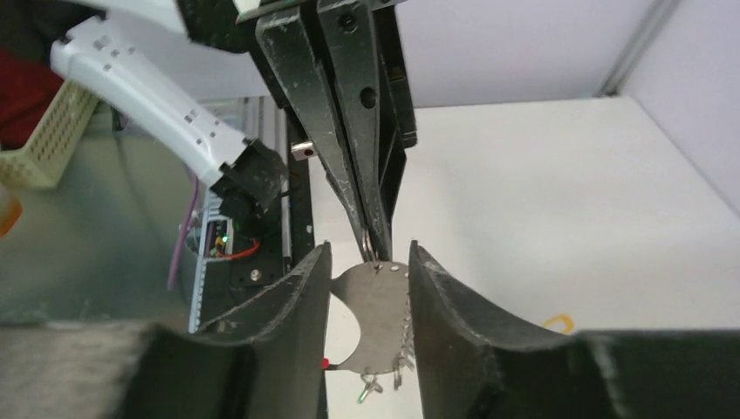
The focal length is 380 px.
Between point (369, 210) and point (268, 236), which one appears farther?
point (268, 236)

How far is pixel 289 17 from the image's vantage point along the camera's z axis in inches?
6.17

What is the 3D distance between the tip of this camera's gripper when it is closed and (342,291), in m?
0.05

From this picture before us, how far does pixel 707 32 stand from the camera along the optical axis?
0.65 m

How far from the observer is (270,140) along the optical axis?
2.224 feet

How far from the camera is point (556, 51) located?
2.519 ft

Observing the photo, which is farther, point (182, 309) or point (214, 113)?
point (214, 113)

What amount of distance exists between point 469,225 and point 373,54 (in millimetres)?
462

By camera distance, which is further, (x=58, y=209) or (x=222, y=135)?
(x=58, y=209)

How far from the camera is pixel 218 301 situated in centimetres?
49.1

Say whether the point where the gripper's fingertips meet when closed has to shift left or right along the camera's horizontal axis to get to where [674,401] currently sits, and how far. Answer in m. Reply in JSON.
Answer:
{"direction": "right", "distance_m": 0.026}

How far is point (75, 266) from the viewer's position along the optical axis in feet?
1.68

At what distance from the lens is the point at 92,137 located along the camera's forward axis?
0.66m

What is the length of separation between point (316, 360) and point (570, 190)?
2.101 feet

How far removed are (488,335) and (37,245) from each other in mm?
677

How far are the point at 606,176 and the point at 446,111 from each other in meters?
0.32

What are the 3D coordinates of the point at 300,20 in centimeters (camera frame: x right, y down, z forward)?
(-3.0, -7.9, 15.6)

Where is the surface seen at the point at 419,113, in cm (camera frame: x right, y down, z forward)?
(9.1, -19.0, 74.2)

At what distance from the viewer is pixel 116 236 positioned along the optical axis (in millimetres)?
543

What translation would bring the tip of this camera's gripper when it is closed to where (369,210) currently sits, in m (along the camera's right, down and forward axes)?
(0.000, -0.016, 0.031)

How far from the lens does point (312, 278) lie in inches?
4.30

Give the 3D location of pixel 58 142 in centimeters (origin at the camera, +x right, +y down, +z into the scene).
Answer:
(-49.9, -10.6, 58.9)

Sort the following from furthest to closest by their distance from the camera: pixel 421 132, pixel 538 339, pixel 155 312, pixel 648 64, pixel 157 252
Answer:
pixel 648 64
pixel 421 132
pixel 157 252
pixel 155 312
pixel 538 339

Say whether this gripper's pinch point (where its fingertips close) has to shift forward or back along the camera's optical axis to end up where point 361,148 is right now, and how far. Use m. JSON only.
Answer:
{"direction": "forward", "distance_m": 0.027}

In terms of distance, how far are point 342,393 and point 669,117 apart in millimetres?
787

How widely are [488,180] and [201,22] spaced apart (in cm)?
50.4

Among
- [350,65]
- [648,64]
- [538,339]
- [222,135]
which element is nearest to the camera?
[538,339]
